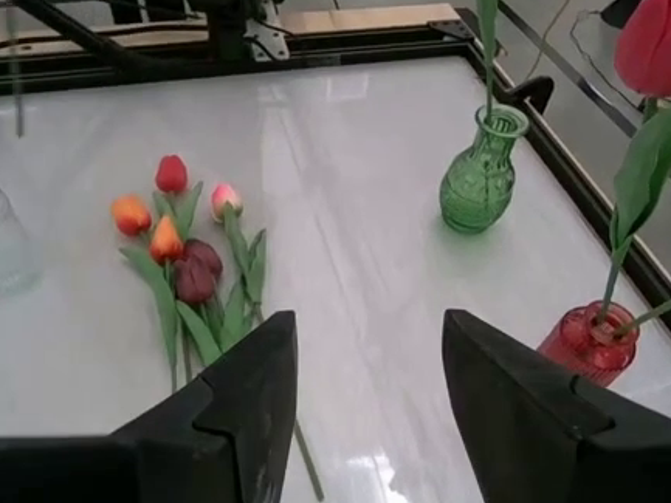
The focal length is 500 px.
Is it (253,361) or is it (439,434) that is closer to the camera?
(253,361)

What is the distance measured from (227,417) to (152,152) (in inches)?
24.04

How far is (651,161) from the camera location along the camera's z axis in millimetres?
236

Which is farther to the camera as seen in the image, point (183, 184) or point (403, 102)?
point (403, 102)

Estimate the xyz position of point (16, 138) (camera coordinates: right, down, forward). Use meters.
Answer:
(-0.404, -0.143, 0.617)

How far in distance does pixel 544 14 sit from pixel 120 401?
3.174m

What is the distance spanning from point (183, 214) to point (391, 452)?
1.044 ft

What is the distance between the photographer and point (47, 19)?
604mm

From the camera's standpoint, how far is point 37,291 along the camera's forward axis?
478mm

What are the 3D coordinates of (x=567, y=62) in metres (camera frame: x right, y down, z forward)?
(1.198, -0.976, 2.586)

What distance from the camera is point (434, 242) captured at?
1.801ft

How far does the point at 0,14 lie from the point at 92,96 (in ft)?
0.908

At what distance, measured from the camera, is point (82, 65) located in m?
0.702

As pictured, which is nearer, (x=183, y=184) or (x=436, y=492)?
(x=436, y=492)

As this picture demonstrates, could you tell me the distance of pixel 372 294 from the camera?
501mm

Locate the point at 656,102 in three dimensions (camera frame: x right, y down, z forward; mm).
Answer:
(143, -66, 224)

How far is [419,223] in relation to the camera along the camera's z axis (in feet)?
1.857

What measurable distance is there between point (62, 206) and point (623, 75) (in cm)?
54.5

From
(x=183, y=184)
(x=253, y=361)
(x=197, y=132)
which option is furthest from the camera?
(x=197, y=132)

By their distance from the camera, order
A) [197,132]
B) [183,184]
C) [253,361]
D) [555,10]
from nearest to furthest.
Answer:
[253,361] < [183,184] < [197,132] < [555,10]

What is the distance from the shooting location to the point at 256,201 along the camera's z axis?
1.876 feet

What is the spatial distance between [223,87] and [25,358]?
0.448 metres

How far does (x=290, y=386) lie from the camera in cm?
9.0
